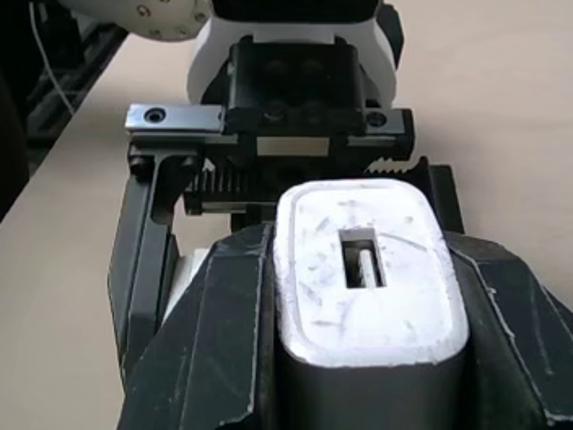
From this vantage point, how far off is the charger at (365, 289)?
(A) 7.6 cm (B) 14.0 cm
(A) 7.6 cm

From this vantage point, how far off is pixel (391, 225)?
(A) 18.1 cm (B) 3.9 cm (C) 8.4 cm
(C) 8.4 cm

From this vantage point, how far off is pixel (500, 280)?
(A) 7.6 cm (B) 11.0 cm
(A) 7.6 cm

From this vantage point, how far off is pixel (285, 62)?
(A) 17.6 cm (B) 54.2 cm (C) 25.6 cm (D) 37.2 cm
(A) 17.6 cm

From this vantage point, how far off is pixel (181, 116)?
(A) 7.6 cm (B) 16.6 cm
(B) 16.6 cm

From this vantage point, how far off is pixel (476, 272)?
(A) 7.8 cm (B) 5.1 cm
(A) 7.8 cm

